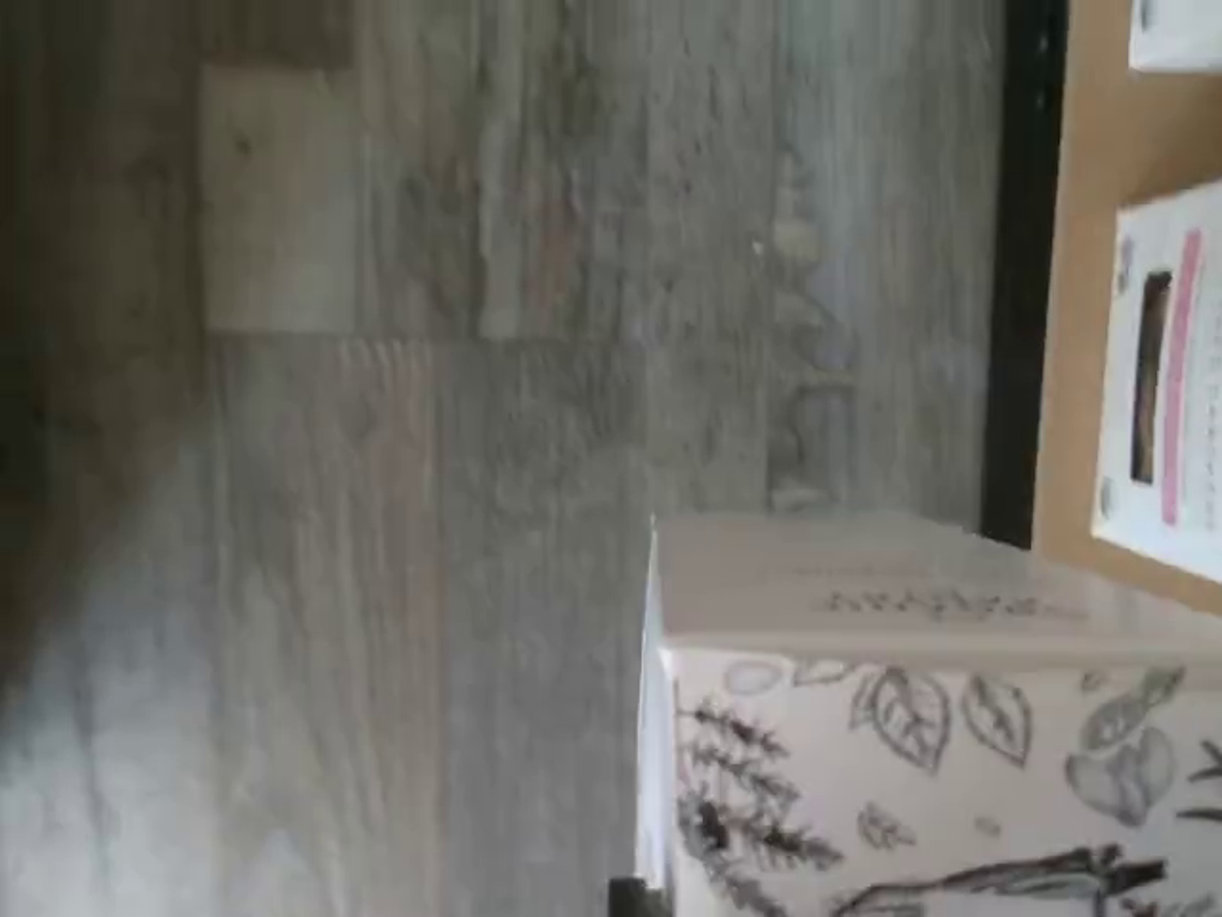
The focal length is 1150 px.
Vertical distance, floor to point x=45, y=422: 0.0 centimeters
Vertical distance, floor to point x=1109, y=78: 7.1 centimeters
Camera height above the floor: 49.5 centimeters
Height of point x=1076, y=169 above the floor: 7.0 centimeters
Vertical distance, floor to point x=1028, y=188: 1.7 centimeters
